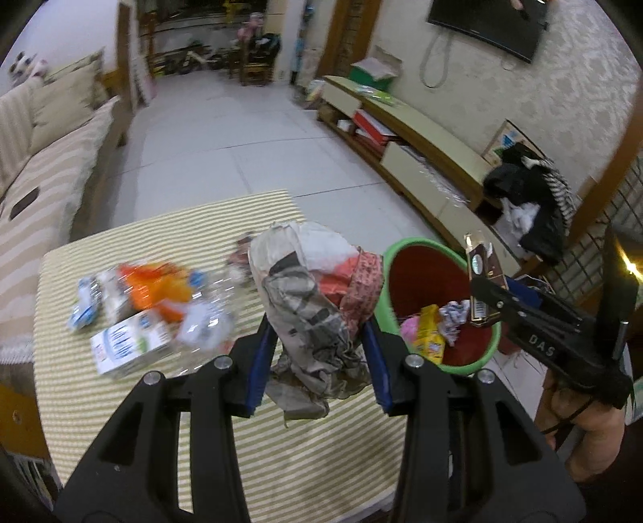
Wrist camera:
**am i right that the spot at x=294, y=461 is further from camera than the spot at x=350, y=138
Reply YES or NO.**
NO.

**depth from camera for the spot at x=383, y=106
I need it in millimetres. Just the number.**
1250

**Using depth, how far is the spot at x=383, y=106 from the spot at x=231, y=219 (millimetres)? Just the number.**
1284

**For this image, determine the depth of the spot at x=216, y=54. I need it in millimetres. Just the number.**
2850

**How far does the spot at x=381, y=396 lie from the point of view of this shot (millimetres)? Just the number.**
68

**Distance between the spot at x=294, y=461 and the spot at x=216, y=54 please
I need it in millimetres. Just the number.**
4737

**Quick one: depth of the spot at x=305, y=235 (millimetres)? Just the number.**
103

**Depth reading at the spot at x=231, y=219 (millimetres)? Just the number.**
397

